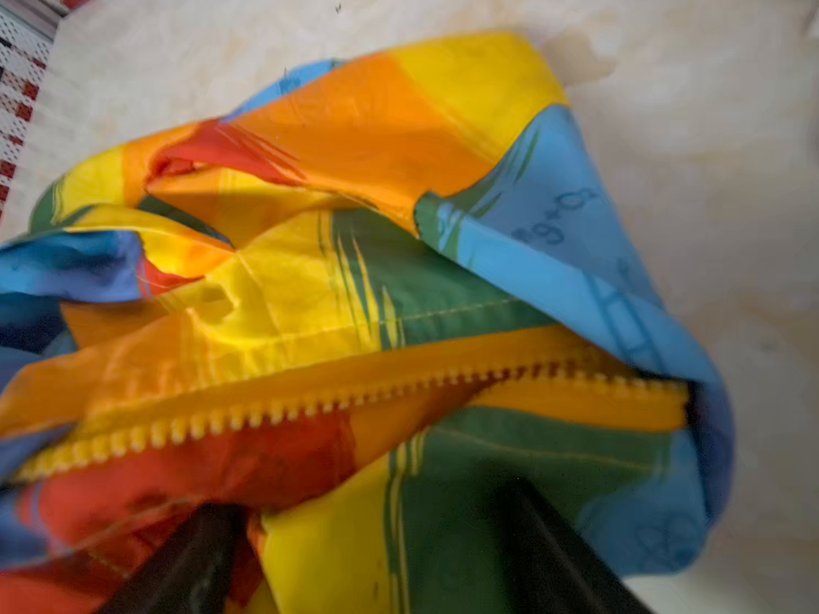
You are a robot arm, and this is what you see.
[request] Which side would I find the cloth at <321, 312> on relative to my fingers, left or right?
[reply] left
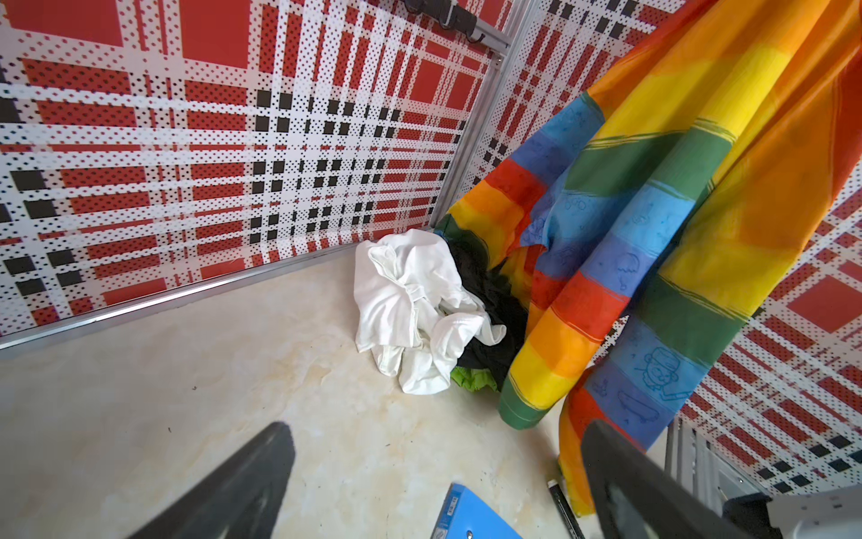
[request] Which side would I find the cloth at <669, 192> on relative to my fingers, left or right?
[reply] right
